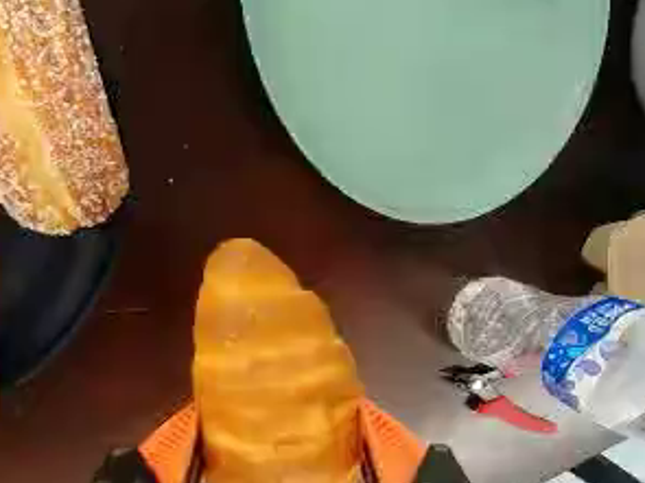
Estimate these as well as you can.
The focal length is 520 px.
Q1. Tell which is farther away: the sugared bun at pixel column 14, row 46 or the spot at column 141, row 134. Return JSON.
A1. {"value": "spot at column 141, row 134"}

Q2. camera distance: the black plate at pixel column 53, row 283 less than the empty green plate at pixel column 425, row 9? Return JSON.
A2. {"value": true}

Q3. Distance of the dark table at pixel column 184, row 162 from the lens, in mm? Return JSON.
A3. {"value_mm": 291}

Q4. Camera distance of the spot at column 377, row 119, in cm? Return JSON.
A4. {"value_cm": 33.4}

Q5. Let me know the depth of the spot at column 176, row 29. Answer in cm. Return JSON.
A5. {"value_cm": 28.7}

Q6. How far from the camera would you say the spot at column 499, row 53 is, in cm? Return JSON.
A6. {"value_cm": 36.9}

